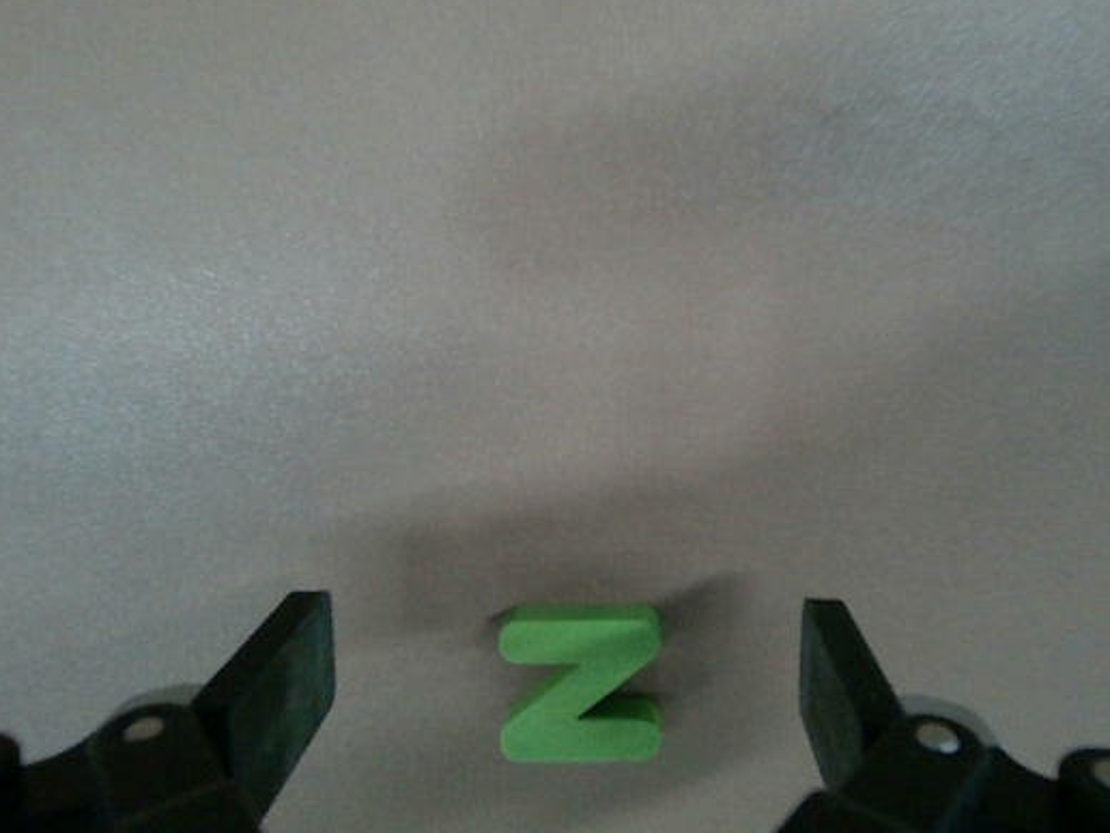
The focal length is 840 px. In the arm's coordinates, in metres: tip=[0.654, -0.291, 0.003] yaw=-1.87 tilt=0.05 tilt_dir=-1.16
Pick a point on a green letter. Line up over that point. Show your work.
Green letter: at (573, 719)
Going straight down, the gripper lands at: (567, 639)
Gap right in the image ≈ 0.001 m
Gap up in the image ≈ -0.016 m
Image right, in the arm's axes = (cos(yaw), sin(yaw)) = (cos(-1.87), sin(-1.87)) = (-0.295, -0.956)
Image up, in the arm's axes = (-sin(yaw), cos(yaw)) = (0.956, -0.295)
Move = gap right × image right + gap up × image up = 0.001 × (-0.295, -0.956) + (-0.016) × (0.956, -0.295) = (-0.016, 0.004) m
New position = tip + move = (0.654, -0.291) + (-0.016, 0.004) = (0.638, -0.287) m
Length of the move = √((-0.016)² + 0.004²) = 0.016 m
Lined up to begin with (within 0.02 m)? 0.016 < 0.02, so yes
